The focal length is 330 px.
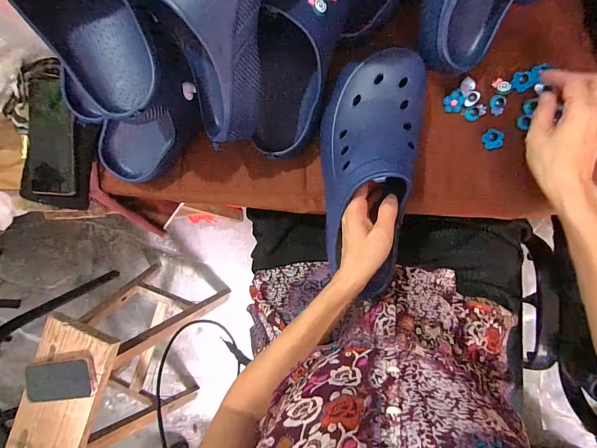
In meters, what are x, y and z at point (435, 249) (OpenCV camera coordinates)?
(0.223, 0.042, 0.543)

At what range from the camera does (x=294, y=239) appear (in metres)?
0.56

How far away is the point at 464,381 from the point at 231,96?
14.90 inches

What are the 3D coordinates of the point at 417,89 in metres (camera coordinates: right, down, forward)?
(0.139, -0.158, 0.393)

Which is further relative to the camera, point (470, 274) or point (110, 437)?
point (110, 437)

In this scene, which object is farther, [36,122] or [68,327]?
[68,327]

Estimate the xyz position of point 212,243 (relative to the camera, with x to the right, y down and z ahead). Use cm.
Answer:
(-30.7, 7.1, 120.2)

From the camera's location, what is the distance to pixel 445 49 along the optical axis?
0.38 m

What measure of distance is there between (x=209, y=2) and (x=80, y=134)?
32.9cm

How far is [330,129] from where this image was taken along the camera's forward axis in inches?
16.61

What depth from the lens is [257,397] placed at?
0.39 meters

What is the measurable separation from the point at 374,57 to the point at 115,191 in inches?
16.72

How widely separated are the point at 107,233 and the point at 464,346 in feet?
4.15

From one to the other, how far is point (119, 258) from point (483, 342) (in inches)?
49.24

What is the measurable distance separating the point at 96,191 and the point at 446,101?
53.4cm

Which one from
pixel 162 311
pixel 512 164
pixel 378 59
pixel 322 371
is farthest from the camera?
pixel 162 311

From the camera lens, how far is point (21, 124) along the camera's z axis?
53.9 centimetres

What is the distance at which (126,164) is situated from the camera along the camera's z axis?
0.48 meters

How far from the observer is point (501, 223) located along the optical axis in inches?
21.03

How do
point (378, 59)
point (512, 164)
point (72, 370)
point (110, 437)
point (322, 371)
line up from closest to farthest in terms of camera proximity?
point (322, 371)
point (378, 59)
point (512, 164)
point (72, 370)
point (110, 437)

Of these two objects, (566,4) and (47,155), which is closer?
(566,4)

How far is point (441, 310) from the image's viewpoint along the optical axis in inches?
18.49

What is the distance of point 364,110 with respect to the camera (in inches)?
15.70
